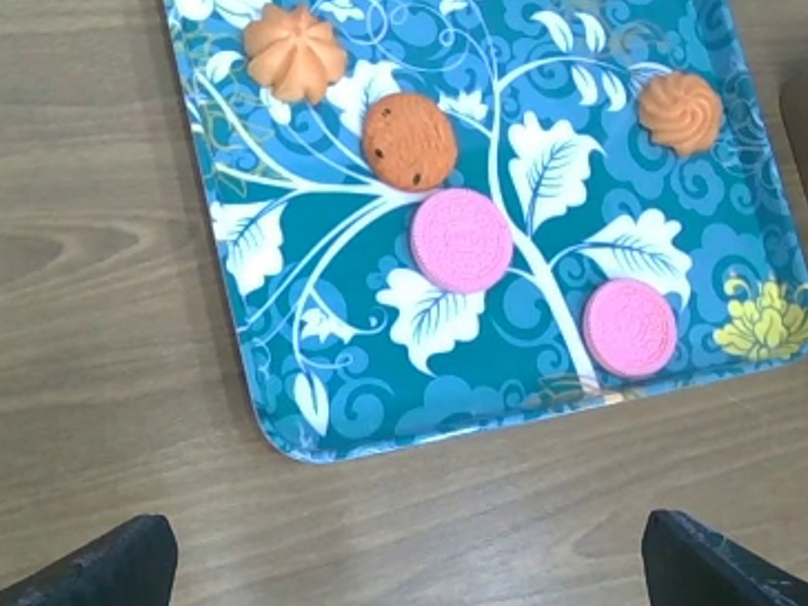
Query: What's the actual width across the orange cookie at (x=411, y=145) in metres?
Result: 0.040 metres.
Query: Estimate the camera's range to the teal flowered tray. Answer in metres.
Result: 0.395 metres.
Query: What depth does the camera see the orange cookie at (x=411, y=145) at in metres?
Result: 0.361 metres.
